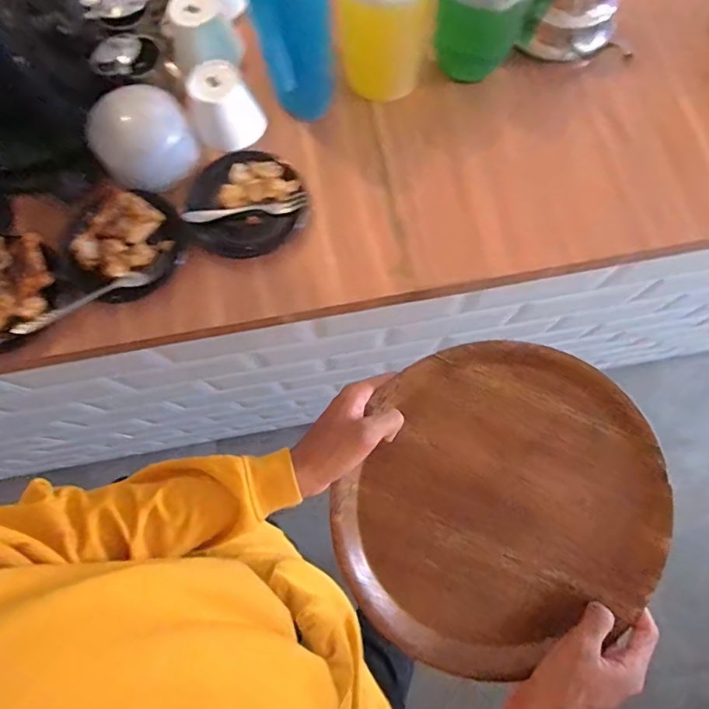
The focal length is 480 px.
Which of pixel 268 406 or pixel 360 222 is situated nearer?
pixel 360 222

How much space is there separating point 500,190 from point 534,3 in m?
0.220

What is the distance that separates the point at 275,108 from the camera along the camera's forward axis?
0.600 meters

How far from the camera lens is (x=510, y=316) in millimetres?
716

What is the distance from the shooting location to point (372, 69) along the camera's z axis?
56.9 centimetres

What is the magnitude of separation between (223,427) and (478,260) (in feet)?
2.308

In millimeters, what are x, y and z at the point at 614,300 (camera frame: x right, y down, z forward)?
(402, -84, 739)

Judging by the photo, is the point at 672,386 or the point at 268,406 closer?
the point at 268,406

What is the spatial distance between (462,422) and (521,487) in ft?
0.264

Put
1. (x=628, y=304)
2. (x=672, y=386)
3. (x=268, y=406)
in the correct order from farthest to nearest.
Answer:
(x=672, y=386), (x=268, y=406), (x=628, y=304)

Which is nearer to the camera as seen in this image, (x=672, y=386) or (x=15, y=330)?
(x=15, y=330)

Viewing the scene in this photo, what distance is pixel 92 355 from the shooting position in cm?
55.1

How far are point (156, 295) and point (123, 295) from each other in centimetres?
3.7

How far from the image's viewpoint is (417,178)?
0.594 meters

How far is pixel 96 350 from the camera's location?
0.548 m

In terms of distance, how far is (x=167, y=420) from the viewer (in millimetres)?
1030

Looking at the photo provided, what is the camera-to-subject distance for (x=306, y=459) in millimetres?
407

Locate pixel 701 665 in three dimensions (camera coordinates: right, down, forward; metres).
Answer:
(0.936, 0.837, 1.289)

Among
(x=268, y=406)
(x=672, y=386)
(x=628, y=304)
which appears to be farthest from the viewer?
(x=672, y=386)

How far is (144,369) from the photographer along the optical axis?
26.23 inches

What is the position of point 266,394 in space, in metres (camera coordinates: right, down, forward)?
(-0.173, 0.079, 0.938)

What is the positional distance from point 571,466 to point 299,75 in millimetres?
522

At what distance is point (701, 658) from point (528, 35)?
1576mm
